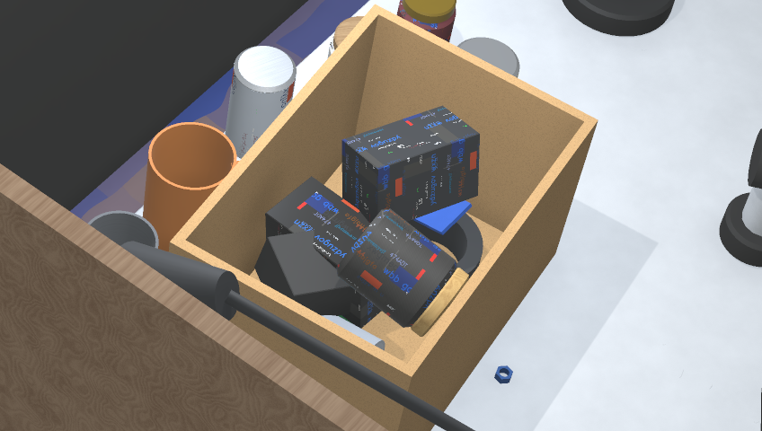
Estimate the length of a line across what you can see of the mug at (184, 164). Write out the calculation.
Physical size ≈ 11.7 cm
Opposite edges: (144, 216), (213, 128)
Apparent size = √((213 - 144)² + (216 - 128)²) = 112 px
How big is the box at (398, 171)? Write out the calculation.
Physical size ≈ 14.2 cm
Opposite edges: (342, 191), (479, 144)
Apparent size = √((479 - 342)² + (191 - 144)²) = 145 px
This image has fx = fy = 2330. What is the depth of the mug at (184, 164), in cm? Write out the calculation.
Distance = focal length × physical size / apparent size = 2330 × 11.7 / 112 = 243.4 cm
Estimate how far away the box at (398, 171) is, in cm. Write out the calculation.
Distance = focal length × physical size / apparent size = 2330 × 14.2 / 145 = 228.2 cm
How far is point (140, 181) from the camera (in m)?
3.253
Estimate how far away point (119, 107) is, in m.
3.150
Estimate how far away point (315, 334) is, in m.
2.126
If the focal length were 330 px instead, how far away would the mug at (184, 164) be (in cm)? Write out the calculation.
Distance = focal length × physical size / apparent size = 330 × 11.7 / 112 = 34.5 cm
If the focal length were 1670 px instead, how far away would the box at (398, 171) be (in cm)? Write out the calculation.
Distance = focal length × physical size / apparent size = 1670 × 14.2 / 145 = 163.5 cm
